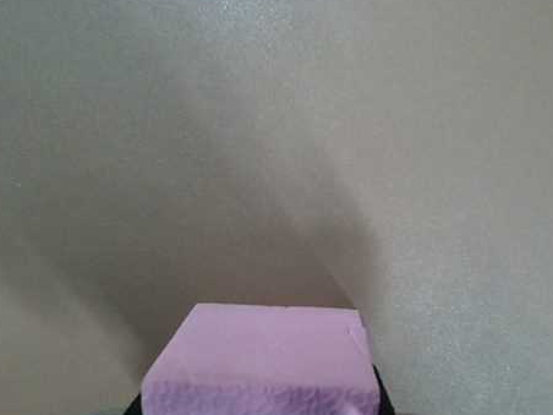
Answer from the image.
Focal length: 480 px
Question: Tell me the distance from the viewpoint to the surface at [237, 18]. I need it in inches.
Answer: Approx. 6.5 in

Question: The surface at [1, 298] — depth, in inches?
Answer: Approx. 7.2 in

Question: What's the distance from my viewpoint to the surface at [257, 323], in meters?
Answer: Approx. 0.153 m

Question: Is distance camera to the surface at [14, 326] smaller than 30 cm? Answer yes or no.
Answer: Yes

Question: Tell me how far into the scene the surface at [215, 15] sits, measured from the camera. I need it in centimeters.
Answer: Approx. 16.5 cm

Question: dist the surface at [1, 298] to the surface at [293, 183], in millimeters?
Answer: Approx. 118 mm

